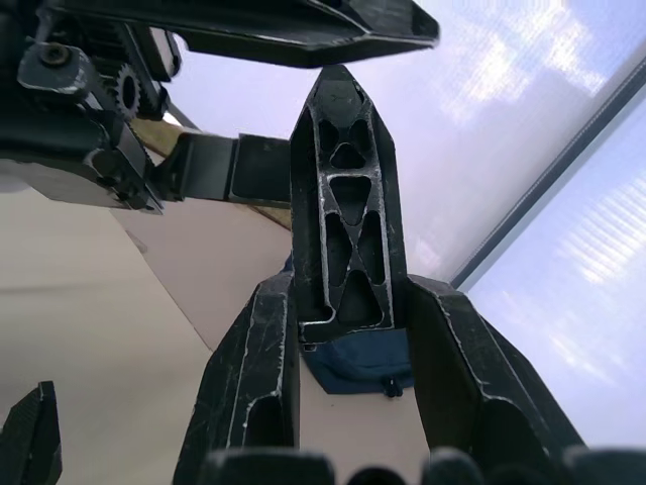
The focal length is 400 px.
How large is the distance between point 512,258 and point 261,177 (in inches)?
27.92

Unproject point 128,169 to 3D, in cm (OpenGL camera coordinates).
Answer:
(-5.5, 1.9, -10.9)

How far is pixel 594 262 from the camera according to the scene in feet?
2.24

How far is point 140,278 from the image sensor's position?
37.6 centimetres

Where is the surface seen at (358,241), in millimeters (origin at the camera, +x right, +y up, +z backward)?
(8, -1, -94)

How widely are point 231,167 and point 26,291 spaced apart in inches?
9.71

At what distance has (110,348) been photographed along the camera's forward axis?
29.7 centimetres

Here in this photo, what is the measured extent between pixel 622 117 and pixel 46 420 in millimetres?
887

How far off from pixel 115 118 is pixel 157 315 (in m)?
0.29

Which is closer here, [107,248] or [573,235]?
[107,248]

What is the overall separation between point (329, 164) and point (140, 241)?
379mm

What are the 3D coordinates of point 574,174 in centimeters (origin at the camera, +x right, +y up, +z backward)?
(45.1, 11.6, -72.0)

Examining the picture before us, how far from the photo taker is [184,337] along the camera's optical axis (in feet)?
1.15

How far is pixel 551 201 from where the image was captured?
2.387ft

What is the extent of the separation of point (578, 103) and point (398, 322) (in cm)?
84.1

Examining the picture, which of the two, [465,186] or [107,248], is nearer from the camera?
[107,248]

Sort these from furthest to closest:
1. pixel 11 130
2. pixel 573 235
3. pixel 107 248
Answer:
pixel 573 235 > pixel 107 248 > pixel 11 130

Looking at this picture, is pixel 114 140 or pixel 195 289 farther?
pixel 195 289

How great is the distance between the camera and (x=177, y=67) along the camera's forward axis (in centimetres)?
13.2

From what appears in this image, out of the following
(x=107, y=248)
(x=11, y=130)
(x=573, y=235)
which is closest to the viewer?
(x=11, y=130)

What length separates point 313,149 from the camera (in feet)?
0.34

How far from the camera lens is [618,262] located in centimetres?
66.8

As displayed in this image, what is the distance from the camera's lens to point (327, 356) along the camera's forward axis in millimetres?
403
